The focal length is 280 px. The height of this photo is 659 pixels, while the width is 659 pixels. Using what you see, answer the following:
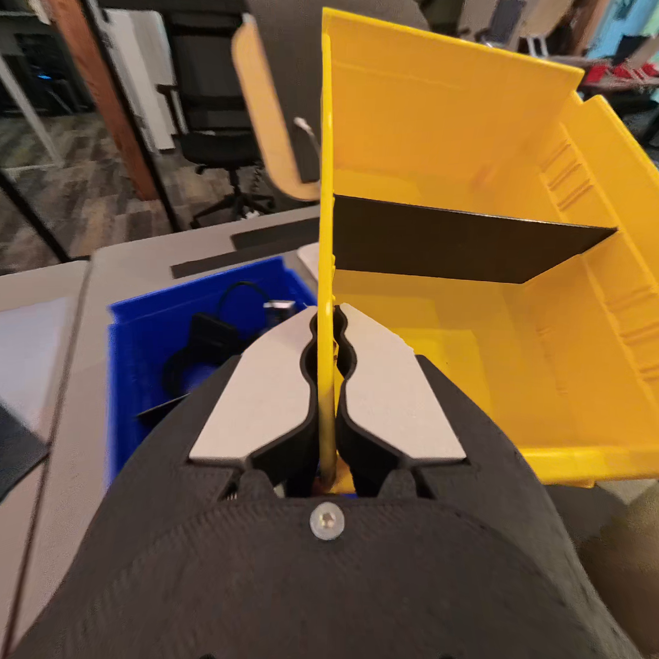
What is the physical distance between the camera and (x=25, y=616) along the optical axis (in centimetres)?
22.2

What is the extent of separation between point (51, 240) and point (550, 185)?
6.483 ft

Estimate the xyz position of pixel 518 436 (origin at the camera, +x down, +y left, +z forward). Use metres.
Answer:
(0.073, -0.129, 0.189)

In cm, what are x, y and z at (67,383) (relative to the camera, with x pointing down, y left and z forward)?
(7.1, 34.3, 36.2)

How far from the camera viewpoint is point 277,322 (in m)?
0.335

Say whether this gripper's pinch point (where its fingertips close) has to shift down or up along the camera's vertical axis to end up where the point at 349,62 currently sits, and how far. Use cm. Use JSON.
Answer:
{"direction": "up", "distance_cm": 19.3}

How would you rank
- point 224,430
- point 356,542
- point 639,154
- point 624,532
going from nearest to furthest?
point 356,542 → point 224,430 → point 639,154 → point 624,532

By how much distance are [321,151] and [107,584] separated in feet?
1.467

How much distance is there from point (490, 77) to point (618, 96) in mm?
4098

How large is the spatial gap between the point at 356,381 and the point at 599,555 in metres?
0.394

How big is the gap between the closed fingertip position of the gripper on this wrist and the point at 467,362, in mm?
125

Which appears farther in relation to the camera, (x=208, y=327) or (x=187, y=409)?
(x=208, y=327)

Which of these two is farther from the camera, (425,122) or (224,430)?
(425,122)

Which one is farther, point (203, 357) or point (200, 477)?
point (203, 357)

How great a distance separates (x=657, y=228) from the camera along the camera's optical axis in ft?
0.546

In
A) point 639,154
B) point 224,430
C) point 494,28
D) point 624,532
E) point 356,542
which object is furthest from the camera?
point 494,28

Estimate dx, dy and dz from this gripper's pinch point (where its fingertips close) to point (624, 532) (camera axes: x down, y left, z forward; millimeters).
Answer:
(219, -303, 141)

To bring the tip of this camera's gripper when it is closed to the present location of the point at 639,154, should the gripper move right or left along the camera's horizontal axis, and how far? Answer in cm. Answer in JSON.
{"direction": "right", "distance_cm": 20.0}

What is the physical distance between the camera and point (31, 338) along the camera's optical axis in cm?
42.7

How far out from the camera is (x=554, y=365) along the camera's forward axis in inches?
8.32

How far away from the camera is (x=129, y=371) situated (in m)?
0.285

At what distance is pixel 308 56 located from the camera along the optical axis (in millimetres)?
391

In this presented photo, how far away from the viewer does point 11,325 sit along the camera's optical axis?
445mm

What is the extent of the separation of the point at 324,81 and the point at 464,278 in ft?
0.554

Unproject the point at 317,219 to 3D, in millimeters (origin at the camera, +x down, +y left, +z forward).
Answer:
(-271, 29, 679)

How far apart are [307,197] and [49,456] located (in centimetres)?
43.9

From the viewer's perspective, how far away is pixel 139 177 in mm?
2231
